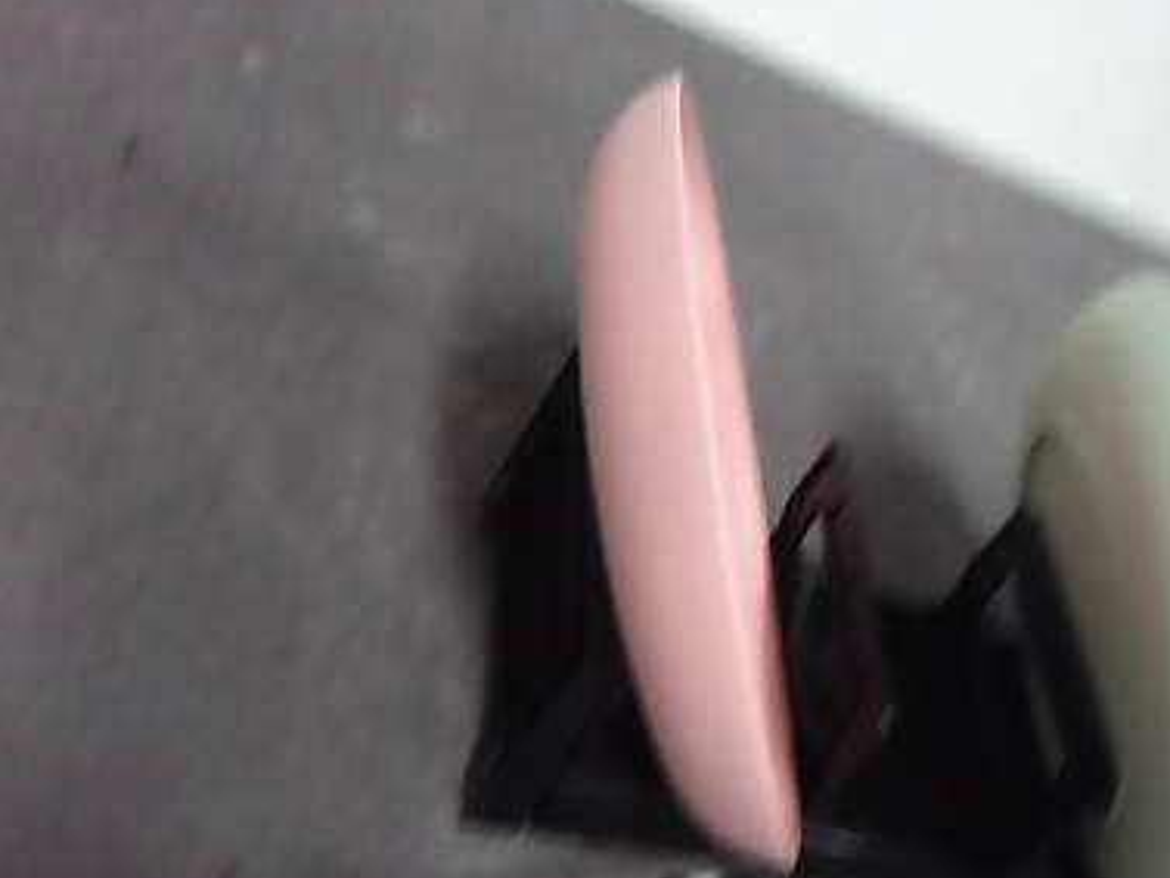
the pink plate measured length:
6.5 inches.
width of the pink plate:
1.3 inches.
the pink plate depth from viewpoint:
10.8 inches.
